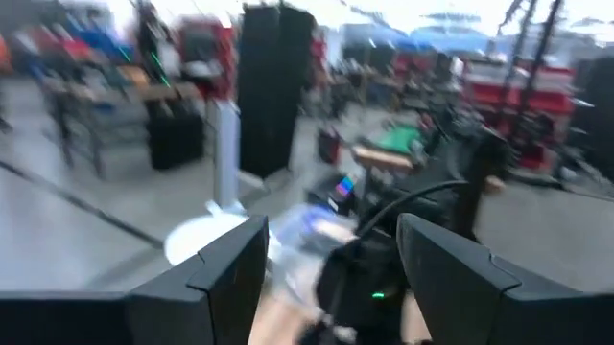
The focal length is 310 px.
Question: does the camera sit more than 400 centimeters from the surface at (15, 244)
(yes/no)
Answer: no

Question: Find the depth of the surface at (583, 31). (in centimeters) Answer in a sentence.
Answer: The camera is separated from the surface at (583, 31) by 388.9 centimeters.

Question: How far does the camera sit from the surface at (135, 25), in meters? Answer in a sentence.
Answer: Seen from the camera, the surface at (135, 25) lies at a depth of 3.673 meters.

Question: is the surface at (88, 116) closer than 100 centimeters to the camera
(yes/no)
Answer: no

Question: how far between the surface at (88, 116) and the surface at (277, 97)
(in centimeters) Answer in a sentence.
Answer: The real-world distance between the surface at (88, 116) and the surface at (277, 97) is approximately 191.1 centimeters.

